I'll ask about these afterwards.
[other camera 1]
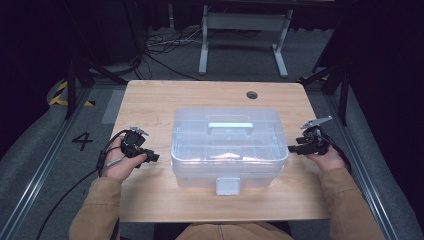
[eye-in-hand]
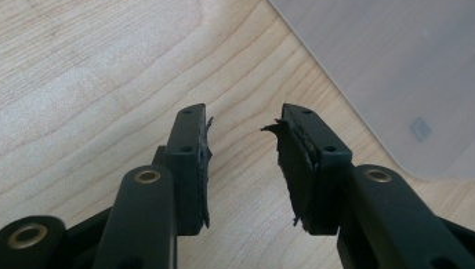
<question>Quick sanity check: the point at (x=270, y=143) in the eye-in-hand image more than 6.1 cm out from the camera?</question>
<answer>yes</answer>
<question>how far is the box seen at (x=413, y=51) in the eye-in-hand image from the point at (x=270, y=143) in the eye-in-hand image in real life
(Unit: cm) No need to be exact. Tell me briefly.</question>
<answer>roughly 11 cm</answer>
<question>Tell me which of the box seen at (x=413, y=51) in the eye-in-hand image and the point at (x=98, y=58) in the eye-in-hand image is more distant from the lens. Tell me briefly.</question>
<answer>The box seen at (x=413, y=51) in the eye-in-hand image is deeper.</answer>
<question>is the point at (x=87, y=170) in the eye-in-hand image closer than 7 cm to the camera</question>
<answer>no</answer>
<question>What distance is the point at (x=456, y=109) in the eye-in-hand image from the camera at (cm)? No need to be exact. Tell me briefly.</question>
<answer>That's 18 cm.</answer>
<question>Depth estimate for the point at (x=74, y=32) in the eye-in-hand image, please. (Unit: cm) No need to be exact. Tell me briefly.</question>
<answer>Its depth is about 13 cm.</answer>
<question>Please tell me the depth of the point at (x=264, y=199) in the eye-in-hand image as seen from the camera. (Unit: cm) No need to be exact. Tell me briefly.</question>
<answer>About 14 cm from the camera.</answer>
